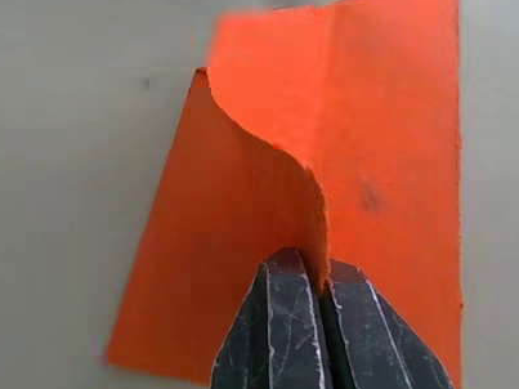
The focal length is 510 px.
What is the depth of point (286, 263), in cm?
8.2
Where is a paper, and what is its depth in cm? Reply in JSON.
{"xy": [317, 141], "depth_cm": 12.3}
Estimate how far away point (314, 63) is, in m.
0.135
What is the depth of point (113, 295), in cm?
10.9
